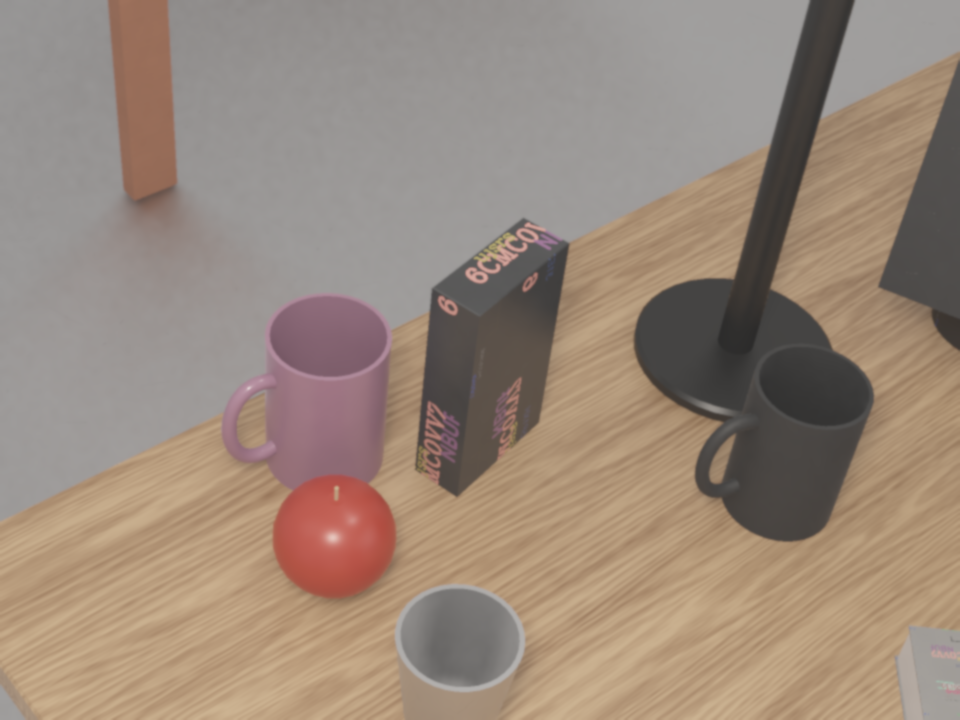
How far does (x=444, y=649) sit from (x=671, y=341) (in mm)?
351

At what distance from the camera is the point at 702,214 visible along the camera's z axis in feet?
4.340

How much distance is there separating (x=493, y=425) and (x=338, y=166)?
167.0cm

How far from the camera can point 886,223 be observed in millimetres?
1337

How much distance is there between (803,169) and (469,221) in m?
1.553

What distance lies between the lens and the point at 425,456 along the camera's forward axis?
1.072m

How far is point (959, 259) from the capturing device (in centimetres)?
109.7

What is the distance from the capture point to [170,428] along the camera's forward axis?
2.213 metres

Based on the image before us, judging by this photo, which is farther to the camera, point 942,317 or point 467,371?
point 942,317

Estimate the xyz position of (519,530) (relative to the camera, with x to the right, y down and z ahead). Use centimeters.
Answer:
(2.7, 11.4, 106.0)

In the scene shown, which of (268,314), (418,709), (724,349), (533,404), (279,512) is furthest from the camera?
(268,314)

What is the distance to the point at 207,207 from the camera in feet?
8.411

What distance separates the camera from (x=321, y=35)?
295.0 cm

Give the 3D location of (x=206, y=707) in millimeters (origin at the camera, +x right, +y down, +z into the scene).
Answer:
(-163, 207, 941)

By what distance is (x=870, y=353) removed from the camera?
47.97 inches

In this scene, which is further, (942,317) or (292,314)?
(942,317)

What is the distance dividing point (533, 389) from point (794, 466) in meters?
0.186
